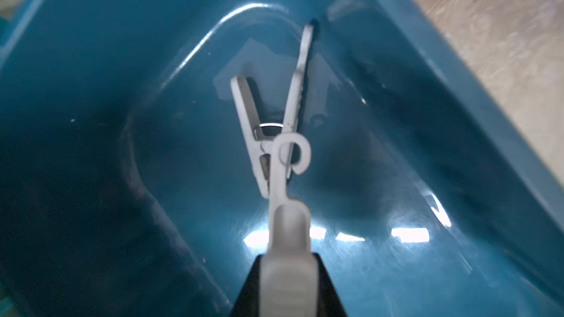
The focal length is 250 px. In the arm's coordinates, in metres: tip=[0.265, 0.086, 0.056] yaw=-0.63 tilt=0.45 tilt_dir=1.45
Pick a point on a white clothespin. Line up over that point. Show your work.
White clothespin: at (287, 218)
Going straight down, the gripper lands at: (289, 272)
Offset right in the picture ≈ 0.002 m
Offset up in the picture ≈ 0.025 m
Picture right, in the arm's axes = (cos(yaw), sin(yaw)) = (cos(-0.63), sin(-0.63)) = (0.808, -0.589)
Picture up, in the arm's axes = (-sin(yaw), cos(yaw)) = (0.589, 0.808)
Move = offset right · picture right + offset up · picture up = 0.002 · (0.808, -0.589) + 0.025 · (0.589, 0.808) = (0.016, 0.019) m
Goal = tip + move = (0.265, 0.086) + (0.016, 0.019) = (0.281, 0.105) m
Length of the move = √(0.016² + 0.019²) = 0.025 m
Lined up to begin with (within 0.02 m)? 0.025 ≥ 0.02, so no
